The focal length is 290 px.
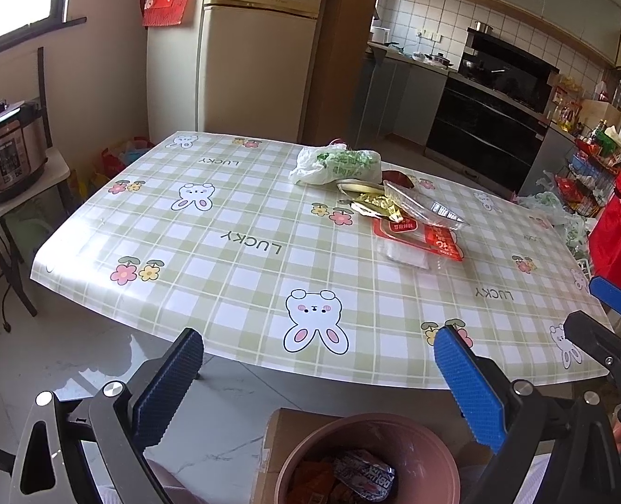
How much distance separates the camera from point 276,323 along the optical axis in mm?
327

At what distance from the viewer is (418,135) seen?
7.140 ft

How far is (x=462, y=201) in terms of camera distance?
64.8 centimetres

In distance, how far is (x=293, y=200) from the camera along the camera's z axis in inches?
20.63

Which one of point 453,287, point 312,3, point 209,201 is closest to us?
point 453,287

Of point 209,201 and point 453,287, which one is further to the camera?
point 209,201

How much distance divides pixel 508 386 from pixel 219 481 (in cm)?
73.4

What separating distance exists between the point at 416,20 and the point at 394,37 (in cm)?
30.2

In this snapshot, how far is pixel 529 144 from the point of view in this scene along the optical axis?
5.339ft

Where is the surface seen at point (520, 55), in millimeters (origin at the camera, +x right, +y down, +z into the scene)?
(1820, -1699, 1524)

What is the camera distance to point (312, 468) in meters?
0.428

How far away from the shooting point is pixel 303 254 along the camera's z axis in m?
0.421

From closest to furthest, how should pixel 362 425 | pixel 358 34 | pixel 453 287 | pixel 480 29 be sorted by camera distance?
pixel 362 425 < pixel 453 287 < pixel 358 34 < pixel 480 29

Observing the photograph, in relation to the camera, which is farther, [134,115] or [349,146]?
[349,146]

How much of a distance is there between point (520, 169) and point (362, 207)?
215.3 cm

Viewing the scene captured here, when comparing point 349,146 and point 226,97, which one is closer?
point 226,97

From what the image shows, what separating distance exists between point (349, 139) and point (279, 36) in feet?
3.306

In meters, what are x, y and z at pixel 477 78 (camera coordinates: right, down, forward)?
(1.358, -1.421, 1.732)

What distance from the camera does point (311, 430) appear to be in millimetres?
532

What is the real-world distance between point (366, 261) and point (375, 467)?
383mm

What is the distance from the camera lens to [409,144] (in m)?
2.242

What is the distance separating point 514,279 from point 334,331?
1.281 feet

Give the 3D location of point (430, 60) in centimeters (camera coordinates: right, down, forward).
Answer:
(105.8, -169.8, 196.3)
